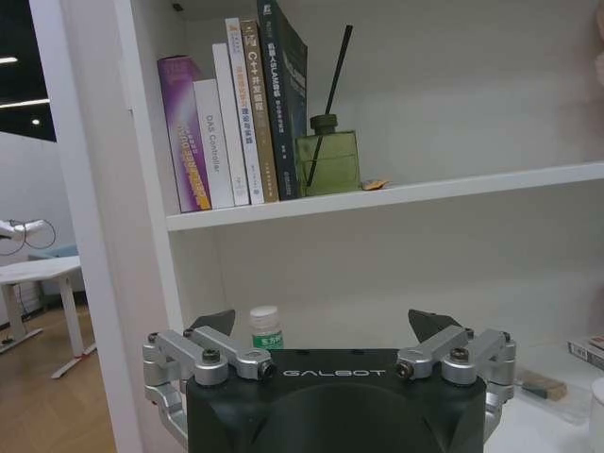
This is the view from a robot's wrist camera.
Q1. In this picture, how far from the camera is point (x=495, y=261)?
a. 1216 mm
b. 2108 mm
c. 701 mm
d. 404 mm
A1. c

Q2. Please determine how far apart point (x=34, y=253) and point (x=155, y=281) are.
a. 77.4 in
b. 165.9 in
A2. b

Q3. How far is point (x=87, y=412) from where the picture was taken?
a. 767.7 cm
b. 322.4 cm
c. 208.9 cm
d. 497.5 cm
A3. c

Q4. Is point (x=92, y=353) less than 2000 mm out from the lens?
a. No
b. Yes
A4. a

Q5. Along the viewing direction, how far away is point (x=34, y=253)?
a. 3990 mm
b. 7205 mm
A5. a

